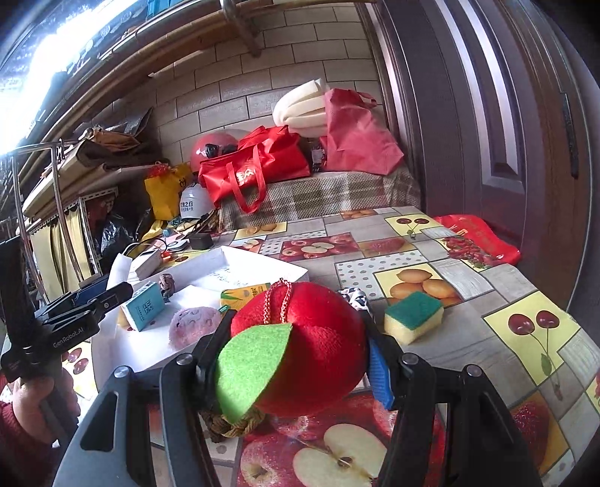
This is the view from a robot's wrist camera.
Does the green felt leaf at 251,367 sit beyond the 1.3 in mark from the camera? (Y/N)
Y
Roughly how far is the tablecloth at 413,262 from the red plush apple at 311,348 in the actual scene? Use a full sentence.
The Euclidean distance from the tablecloth at 413,262 to the red plush apple at 311,348 measures 13 in.
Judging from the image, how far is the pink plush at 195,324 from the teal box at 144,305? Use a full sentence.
The pink plush at 195,324 and the teal box at 144,305 sit about 5 in from each other.
